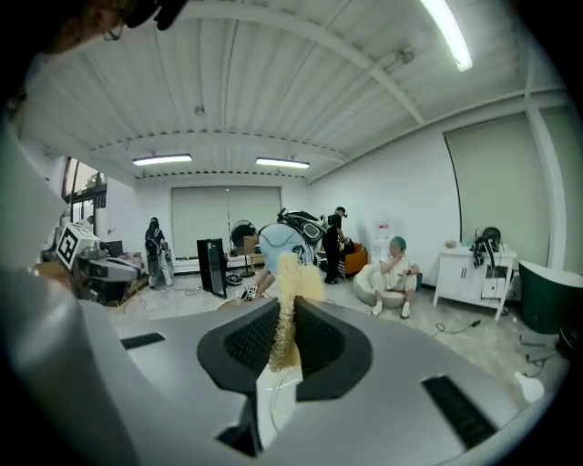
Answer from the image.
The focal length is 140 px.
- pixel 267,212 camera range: 14.7ft.
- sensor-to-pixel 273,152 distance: 9.5ft.
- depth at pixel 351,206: 10.7ft.
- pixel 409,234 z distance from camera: 6.6ft.
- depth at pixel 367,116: 5.5ft.
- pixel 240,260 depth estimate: 12.9ft.
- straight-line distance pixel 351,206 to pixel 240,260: 11.4ft.
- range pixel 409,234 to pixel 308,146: 8.5ft.
